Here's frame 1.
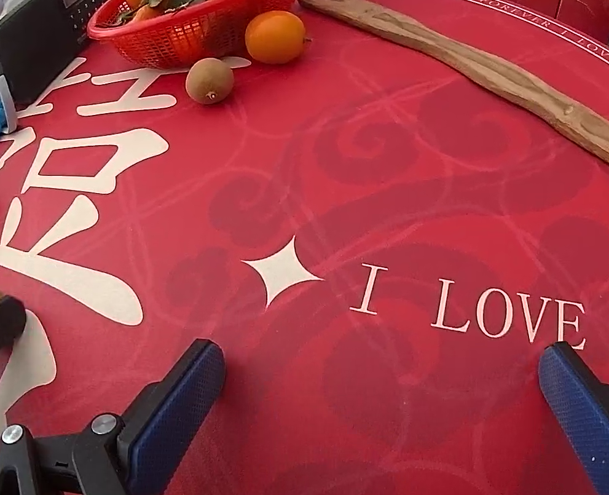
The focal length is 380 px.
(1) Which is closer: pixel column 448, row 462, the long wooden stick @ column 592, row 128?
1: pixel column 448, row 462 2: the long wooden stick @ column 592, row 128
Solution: 1
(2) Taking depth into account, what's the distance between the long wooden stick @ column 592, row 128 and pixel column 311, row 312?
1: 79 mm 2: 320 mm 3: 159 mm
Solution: 3
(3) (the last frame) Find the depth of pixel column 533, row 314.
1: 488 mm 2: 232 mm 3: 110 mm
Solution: 3
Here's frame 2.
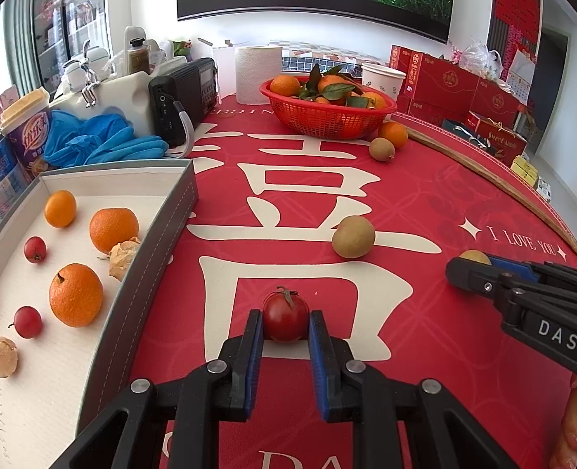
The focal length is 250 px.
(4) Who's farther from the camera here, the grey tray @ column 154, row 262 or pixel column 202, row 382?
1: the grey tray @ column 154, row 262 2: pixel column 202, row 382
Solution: 1
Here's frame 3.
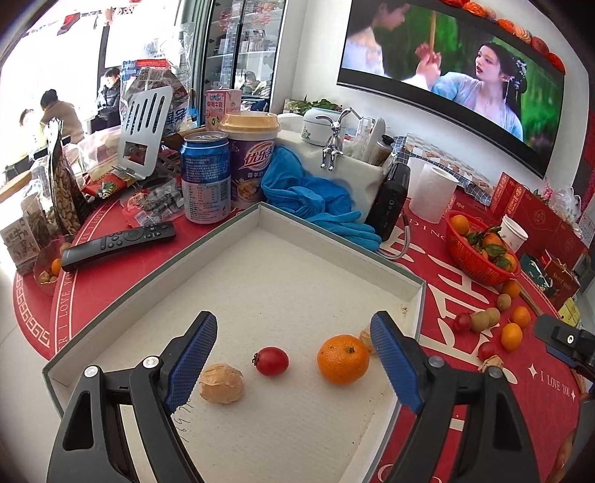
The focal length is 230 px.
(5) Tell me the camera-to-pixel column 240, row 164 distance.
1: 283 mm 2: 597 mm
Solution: 1
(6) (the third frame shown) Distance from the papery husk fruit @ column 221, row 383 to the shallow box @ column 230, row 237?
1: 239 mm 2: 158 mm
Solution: 2
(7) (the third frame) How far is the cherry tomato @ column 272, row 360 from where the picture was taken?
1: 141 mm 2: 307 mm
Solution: 1
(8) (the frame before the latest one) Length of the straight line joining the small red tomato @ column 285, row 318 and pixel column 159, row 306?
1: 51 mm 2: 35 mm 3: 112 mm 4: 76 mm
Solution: 4
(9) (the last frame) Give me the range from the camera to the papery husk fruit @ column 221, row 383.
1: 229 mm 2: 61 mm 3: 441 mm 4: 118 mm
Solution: 4
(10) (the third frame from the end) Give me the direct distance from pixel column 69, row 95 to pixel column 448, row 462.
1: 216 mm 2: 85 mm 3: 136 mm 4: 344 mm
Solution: 4
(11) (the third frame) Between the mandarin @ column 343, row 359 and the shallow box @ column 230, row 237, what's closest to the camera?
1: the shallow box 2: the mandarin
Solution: 2
